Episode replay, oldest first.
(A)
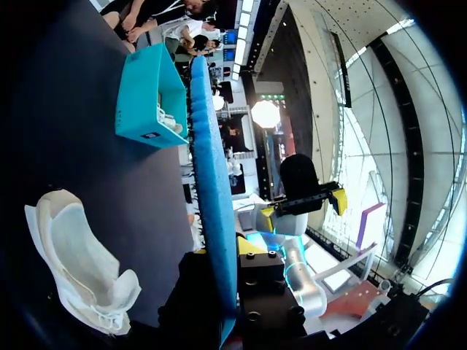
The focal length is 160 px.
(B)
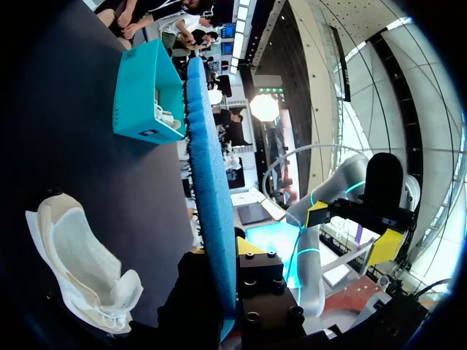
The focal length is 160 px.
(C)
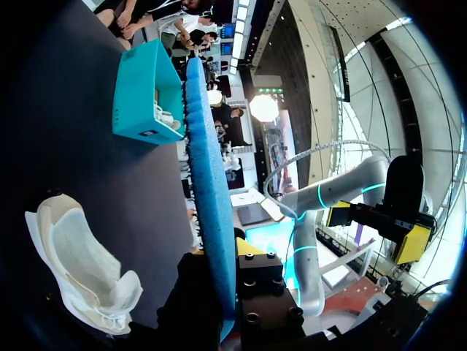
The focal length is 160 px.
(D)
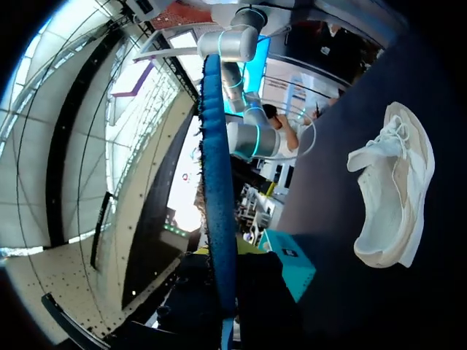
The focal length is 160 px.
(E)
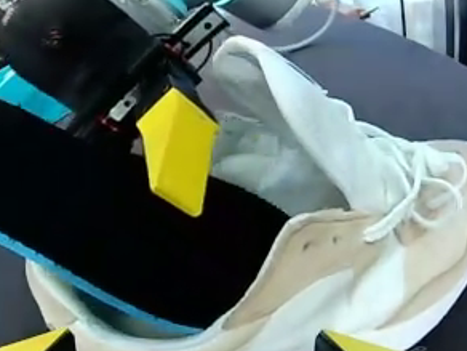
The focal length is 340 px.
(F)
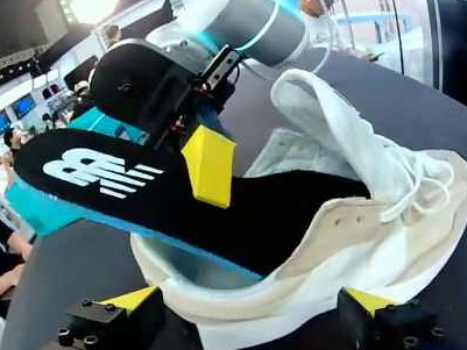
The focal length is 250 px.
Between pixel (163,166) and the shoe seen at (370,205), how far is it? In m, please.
0.10 m

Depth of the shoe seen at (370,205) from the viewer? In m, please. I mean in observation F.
0.11 m

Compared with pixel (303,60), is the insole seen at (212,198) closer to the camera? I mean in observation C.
Yes

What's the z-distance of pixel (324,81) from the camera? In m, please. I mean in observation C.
4.00 m

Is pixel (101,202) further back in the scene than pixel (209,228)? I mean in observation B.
Yes

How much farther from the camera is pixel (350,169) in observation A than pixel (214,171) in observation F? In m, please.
3.90 m

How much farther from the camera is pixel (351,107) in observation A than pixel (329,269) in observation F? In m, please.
3.49 m

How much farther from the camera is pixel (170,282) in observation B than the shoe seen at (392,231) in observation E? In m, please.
0.37 m

